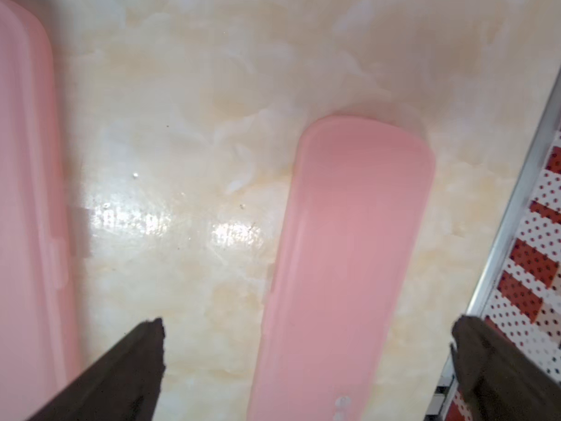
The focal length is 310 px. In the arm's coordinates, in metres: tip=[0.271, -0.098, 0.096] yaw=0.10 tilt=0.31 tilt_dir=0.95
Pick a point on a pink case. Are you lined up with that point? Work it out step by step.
Pink case: at (365, 168)
Going straight down, the gripper lands at: (275, 225)
Offset right in the picture: about 0.049 m
Offset up in the picture: about 0.032 m
Picture right, in the arm's axes = (cos(yaw), sin(yaw)) = (cos(0.10), sin(0.10)) = (0.995, 0.100)
Picture up, in the arm's axes = (-sin(yaw), cos(yaw)) = (-0.100, 0.995)
Move = offset right * picture right + offset up * picture up = 0.049 * (0.995, 0.100) + 0.032 * (-0.100, 0.995) = (0.046, 0.037) m
Goal = tip + move = (0.271, -0.098) + (0.046, 0.037) = (0.317, -0.061) m
Length of the move = sqrt(0.046^2 + 0.037^2) = 0.059 m
Lined up (within 0.02 m)? 0.059 >= 0.02, so no
